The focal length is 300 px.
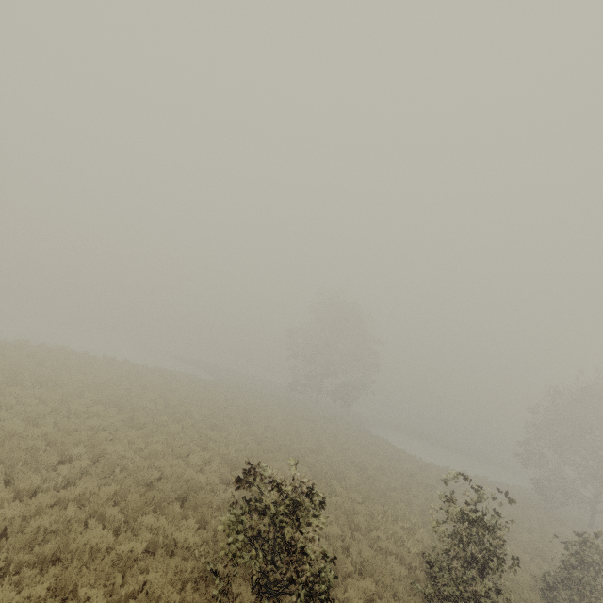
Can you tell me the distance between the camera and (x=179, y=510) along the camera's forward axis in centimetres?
912

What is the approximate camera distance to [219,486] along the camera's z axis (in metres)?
11.5

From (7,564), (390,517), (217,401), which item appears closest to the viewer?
(7,564)

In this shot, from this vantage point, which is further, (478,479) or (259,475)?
(478,479)

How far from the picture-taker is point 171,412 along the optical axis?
17.9 m

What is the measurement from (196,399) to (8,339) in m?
15.5

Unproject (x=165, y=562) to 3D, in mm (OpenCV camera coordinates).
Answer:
(-3184, 6092, 7051)

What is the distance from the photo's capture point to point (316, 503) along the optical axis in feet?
23.4

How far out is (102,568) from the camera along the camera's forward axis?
6.32 m

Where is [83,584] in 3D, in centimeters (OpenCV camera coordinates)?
(-431, 559, 596)

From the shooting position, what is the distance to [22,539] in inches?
244

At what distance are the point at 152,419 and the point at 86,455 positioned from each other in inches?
220

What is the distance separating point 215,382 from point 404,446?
28307 millimetres

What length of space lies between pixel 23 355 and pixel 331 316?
34.8 m

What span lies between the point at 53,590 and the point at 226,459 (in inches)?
347

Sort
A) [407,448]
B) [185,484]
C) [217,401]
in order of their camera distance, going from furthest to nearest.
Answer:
[407,448], [217,401], [185,484]

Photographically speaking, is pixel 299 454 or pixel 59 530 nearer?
pixel 59 530

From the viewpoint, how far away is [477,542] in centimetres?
927

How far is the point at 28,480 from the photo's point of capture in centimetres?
803

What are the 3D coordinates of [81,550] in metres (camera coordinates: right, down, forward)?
(-4.81, 5.45, 6.60)

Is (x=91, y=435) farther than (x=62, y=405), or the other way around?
(x=62, y=405)
